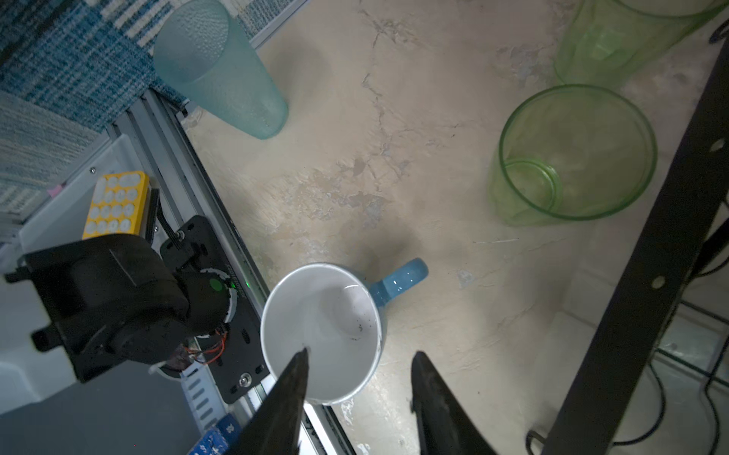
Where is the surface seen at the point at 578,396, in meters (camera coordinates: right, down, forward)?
(0.154, 0.113, 0.181)

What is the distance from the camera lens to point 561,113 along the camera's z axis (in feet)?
0.622

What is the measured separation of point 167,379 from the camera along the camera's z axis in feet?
0.986

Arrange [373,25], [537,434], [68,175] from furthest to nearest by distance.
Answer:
[68,175] > [373,25] > [537,434]

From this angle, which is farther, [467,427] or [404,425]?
[404,425]

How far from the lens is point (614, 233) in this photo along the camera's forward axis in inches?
8.90

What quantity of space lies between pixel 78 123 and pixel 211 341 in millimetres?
363

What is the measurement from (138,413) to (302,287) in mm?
291

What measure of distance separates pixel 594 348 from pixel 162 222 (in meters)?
0.435

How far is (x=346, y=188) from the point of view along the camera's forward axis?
289 mm

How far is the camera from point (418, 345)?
0.808ft

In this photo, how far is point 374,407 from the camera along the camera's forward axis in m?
0.247

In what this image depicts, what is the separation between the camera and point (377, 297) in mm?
170

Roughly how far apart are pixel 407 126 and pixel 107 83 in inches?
16.39

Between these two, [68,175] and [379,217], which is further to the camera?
[68,175]

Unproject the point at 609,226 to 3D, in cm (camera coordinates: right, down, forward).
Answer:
(22.2, 0.1, 22.8)

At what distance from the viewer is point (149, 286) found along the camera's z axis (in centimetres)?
18.3
